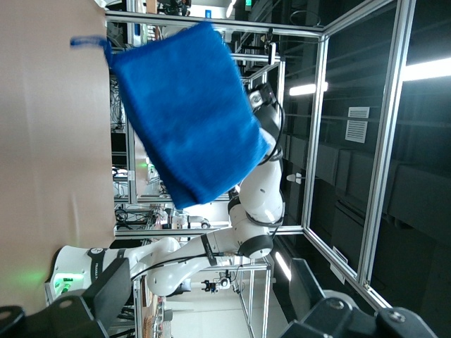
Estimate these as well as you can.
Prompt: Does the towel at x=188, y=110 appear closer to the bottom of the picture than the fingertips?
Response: no

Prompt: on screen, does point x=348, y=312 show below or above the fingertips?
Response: below

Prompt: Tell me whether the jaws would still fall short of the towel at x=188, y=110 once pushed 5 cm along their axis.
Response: yes

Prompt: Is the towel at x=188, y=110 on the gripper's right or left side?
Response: left

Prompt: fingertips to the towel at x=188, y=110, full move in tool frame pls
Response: left: 2.6 cm, then up: 11.1 cm, then forward: 9.7 cm

